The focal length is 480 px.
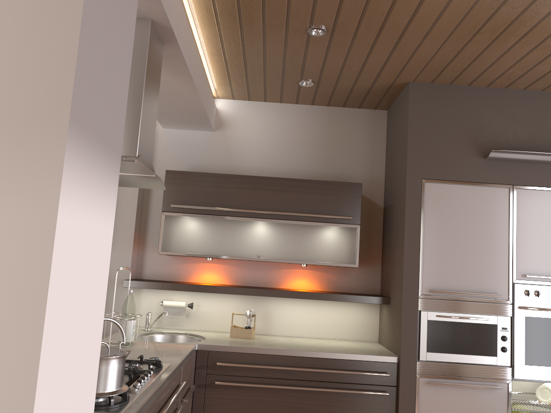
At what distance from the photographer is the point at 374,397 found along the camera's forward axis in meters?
2.97

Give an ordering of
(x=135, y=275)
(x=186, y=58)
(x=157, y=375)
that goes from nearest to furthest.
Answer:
(x=157, y=375) < (x=186, y=58) < (x=135, y=275)

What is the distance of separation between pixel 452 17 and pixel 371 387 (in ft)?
7.14

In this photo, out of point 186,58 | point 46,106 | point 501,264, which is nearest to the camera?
point 46,106

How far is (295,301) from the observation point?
3.59 metres

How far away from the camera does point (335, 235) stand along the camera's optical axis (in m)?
3.34

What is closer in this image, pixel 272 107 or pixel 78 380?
pixel 78 380

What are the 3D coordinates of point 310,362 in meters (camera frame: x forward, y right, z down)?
(2.99, 0.22, 0.98)

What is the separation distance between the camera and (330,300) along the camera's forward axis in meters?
3.30

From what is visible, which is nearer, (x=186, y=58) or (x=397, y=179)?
(x=186, y=58)

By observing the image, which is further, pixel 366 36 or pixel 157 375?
pixel 366 36

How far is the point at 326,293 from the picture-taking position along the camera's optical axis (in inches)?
130

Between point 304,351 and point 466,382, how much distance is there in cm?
102

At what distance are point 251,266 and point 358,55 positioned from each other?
5.56ft

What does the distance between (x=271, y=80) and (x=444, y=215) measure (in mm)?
1477

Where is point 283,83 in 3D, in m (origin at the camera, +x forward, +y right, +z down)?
(3.36, 0.06, -0.87)

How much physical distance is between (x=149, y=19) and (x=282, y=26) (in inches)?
31.6

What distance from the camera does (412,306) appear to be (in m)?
3.00

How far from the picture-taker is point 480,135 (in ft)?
10.3

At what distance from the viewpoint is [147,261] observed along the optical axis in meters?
3.61

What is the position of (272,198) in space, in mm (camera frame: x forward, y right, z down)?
(3362, -25, -55)

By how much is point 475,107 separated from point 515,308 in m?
1.33

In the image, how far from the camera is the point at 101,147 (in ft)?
4.39
